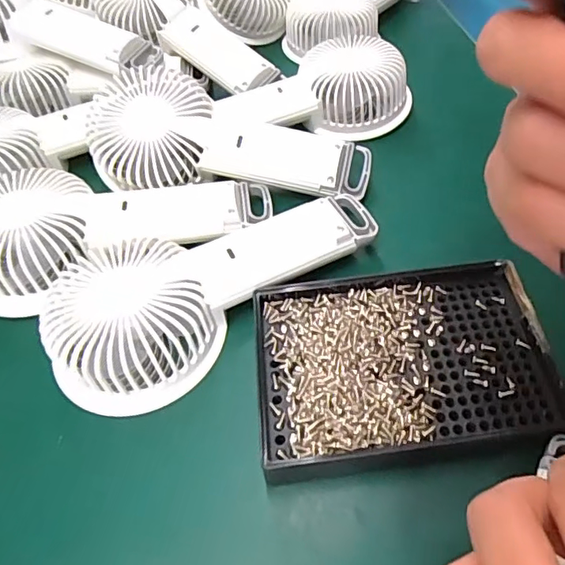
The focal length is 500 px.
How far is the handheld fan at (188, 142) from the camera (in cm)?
32.2
